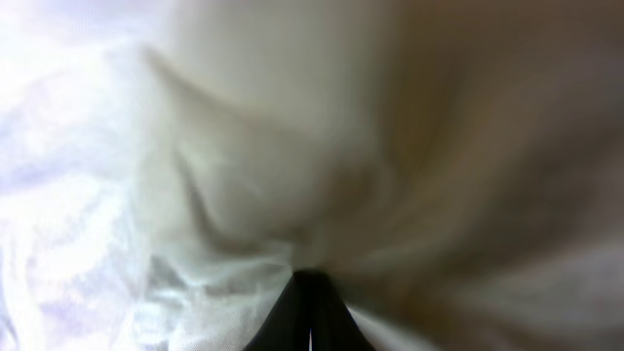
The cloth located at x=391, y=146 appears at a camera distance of 3.1 in.
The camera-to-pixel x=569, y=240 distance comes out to 2.9 in.
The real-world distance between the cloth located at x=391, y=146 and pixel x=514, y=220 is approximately 1.4 in.
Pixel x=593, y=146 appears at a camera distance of 2.6 in.
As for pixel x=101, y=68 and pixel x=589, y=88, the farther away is pixel x=101, y=68.
